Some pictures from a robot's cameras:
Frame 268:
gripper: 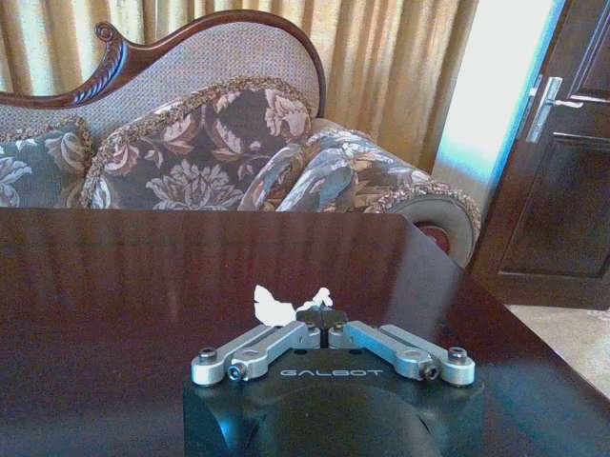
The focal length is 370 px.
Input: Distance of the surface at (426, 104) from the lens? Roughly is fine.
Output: 2.2 m from the camera.
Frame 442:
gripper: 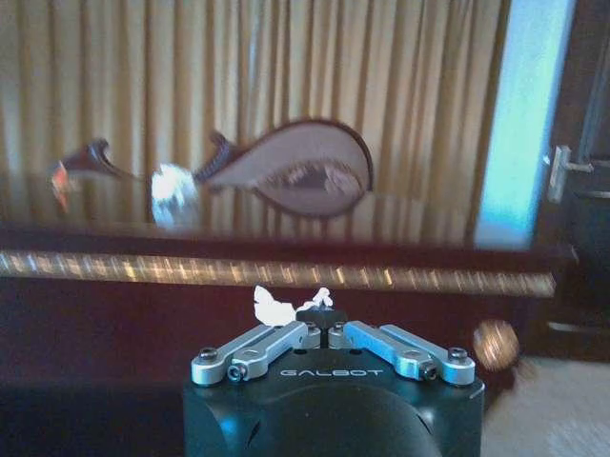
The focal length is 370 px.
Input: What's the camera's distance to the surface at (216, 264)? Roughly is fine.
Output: It's about 0.3 m away.
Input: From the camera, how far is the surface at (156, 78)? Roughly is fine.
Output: That's 2.2 m.
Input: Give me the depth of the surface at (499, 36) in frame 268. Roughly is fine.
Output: Roughly 1.5 m from the viewpoint.
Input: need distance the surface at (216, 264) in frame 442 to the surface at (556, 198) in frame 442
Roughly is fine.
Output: I'd say 1.8 m.
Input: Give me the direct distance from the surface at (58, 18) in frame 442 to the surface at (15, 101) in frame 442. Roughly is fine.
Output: Looks like 0.5 m.
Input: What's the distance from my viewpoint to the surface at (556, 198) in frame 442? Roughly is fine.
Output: Depth: 1.6 m.
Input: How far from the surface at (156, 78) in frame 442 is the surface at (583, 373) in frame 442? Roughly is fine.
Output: Looks like 2.7 m.
